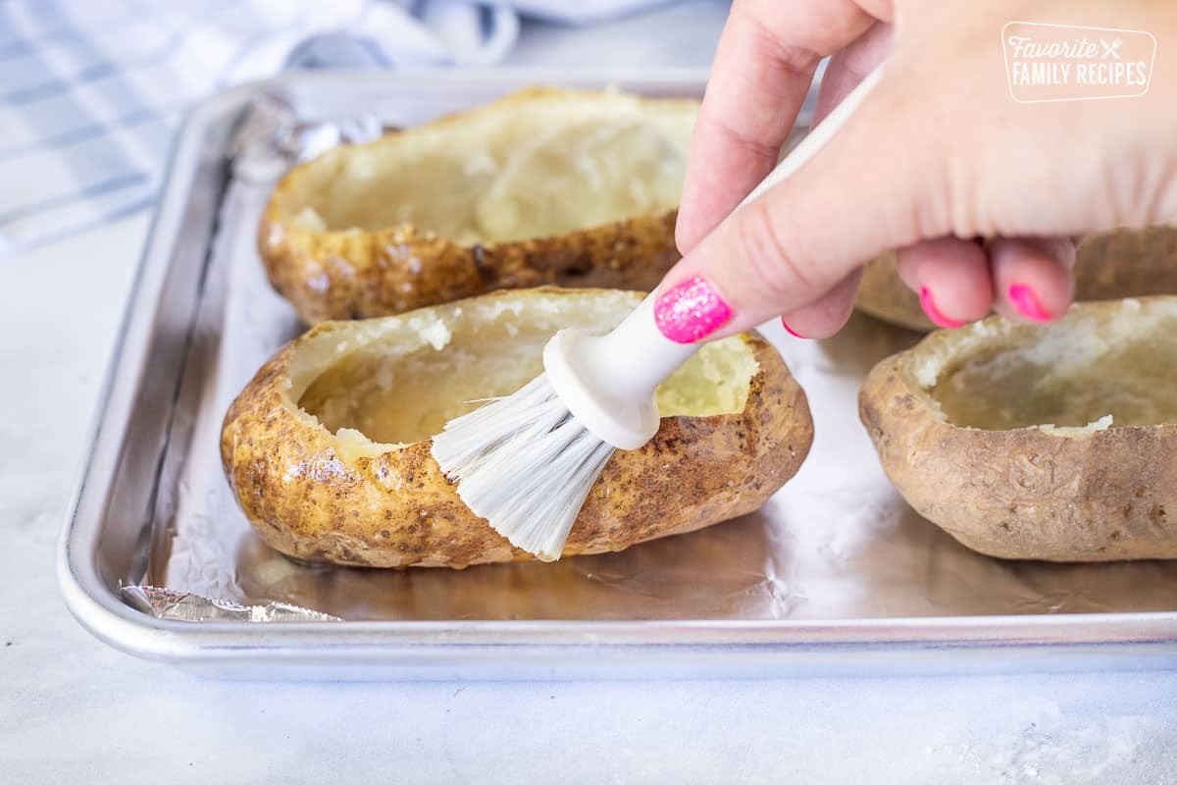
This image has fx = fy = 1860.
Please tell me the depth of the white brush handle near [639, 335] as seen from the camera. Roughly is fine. ~15 in
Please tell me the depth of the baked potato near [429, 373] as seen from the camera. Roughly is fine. ~17 in
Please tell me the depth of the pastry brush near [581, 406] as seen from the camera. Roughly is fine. ~15 in
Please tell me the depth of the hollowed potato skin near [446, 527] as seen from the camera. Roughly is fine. ~16 in
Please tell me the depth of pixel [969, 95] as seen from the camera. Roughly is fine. ~13 in
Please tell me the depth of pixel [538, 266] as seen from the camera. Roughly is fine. ~19 in
